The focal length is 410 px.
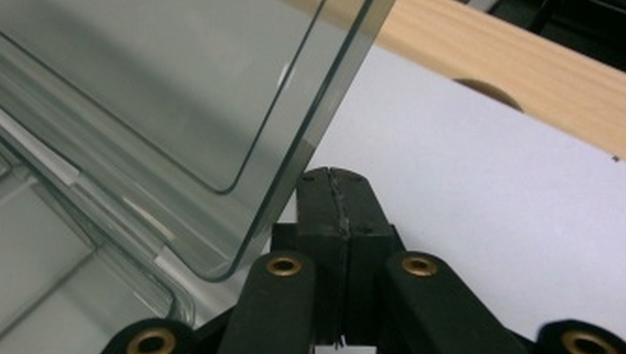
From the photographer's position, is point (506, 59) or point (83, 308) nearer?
point (83, 308)

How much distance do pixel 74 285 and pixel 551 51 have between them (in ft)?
0.858

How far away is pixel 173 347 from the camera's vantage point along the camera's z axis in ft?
0.179

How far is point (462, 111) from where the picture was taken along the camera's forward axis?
0.561 ft

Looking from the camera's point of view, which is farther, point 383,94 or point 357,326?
point 383,94

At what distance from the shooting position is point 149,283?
0.121m

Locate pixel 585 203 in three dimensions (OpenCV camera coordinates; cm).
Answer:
(9.8, 0.9, 15.0)

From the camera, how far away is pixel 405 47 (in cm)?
23.0

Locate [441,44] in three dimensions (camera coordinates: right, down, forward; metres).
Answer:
(0.073, -0.076, 0.234)

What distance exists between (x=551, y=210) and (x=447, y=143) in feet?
0.142

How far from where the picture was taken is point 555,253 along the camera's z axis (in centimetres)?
13.9

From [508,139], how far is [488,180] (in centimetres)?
2.3

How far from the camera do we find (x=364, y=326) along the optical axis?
7.9cm

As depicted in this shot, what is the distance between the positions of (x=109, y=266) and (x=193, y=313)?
0.116 feet

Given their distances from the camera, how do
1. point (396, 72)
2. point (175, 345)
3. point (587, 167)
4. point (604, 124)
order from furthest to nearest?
1. point (604, 124)
2. point (396, 72)
3. point (587, 167)
4. point (175, 345)

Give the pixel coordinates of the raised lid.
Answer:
[132,73]

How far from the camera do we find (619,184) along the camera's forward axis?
15.4cm

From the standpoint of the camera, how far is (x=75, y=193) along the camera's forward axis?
9.5 centimetres
